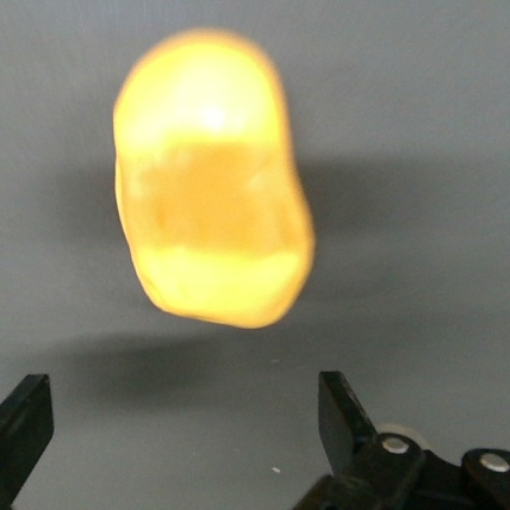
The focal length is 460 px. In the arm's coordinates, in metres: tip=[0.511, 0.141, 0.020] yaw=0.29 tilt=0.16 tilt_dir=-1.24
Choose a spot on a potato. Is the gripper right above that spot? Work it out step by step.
Potato: at (212, 181)
Going straight down, the gripper lands at: (190, 365)
Offset right in the image ≈ 0.012 m
Offset up in the image ≈ 0.081 m
Image right, in the arm's axes = (cos(yaw), sin(yaw)) = (cos(0.29), sin(0.29)) = (0.958, 0.286)
Image up, in the arm's axes = (-sin(yaw), cos(yaw)) = (-0.286, 0.958)
Move = offset right × image right + offset up × image up = 0.012 × (0.958, 0.286) + 0.081 × (-0.286, 0.958) = (-0.012, 0.081) m
New position = tip + move = (0.511, 0.141) + (-0.012, 0.081) = (0.499, 0.222) m
Length of the move = √((-0.012)² + 0.081²) = 0.082 m
Lined up (within 0.02 m)? 0.082 ≥ 0.02, so no
